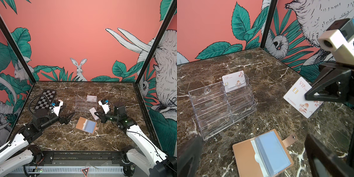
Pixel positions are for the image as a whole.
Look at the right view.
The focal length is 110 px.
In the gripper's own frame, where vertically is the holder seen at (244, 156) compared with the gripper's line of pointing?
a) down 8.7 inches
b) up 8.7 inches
a)
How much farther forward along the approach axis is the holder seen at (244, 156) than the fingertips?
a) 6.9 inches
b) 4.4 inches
b)
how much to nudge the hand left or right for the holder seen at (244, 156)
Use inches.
Left 0.7 inches.
